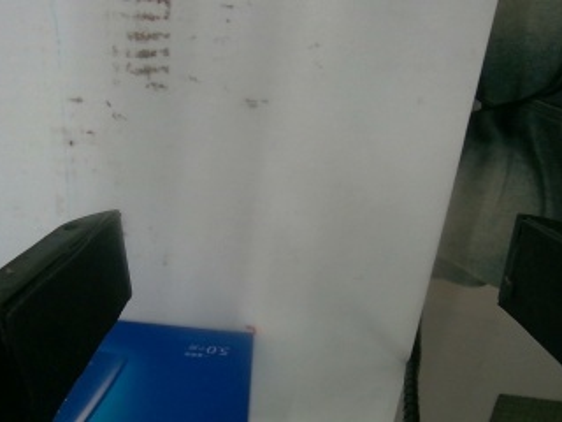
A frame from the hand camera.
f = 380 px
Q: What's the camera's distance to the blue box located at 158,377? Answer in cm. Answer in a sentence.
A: The distance from the camera to the blue box located at 158,377 is 26.5 cm.
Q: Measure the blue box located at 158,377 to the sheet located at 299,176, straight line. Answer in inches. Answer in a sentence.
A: Going straight from the blue box located at 158,377 to the sheet located at 299,176 covers 6.9 in.
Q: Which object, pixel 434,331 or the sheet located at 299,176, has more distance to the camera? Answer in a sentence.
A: Of pixel 434,331 and the sheet located at 299,176, the one farther from the camera is pixel 434,331.
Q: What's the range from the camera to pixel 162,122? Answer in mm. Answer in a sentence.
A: In camera coordinates, pixel 162,122 has a depth of 277 mm.
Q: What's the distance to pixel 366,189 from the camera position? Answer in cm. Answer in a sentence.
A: The camera is separated from pixel 366,189 by 29.6 cm.
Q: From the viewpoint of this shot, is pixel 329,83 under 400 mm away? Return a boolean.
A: True
